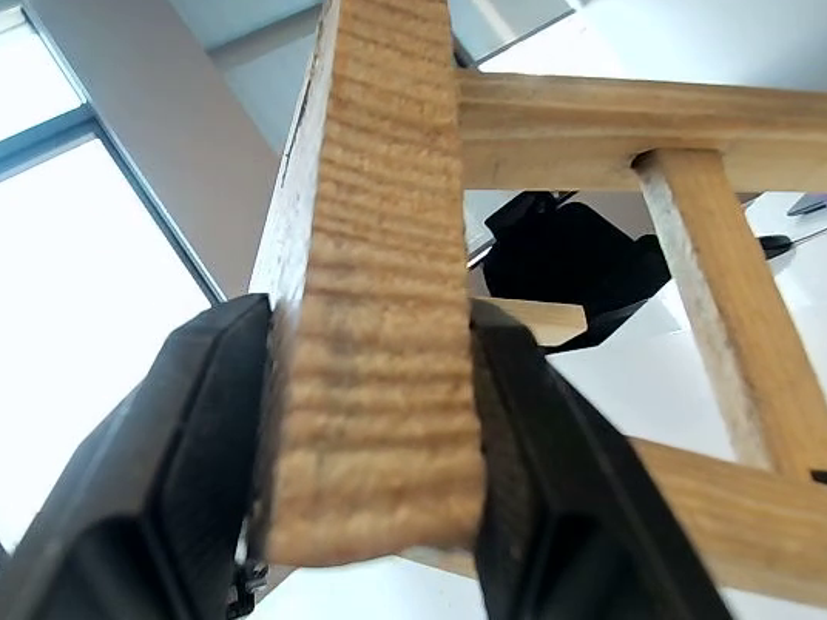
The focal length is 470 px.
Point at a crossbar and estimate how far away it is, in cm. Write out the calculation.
Location: (718, 296)
Edges: (694, 335), (781, 298)
Apparent span = √((781 - 694)² + (335 - 298)²) = 95 px
Physical span ≈ 2.4 cm
Distance from the camera = focal length · physical span / apparent span = 470 · 2.4 / 95 = 11.9 cm
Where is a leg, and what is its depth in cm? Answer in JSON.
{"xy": [654, 127], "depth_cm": 13.6}
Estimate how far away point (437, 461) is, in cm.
6.5
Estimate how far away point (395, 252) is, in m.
0.079
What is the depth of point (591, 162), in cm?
14.5
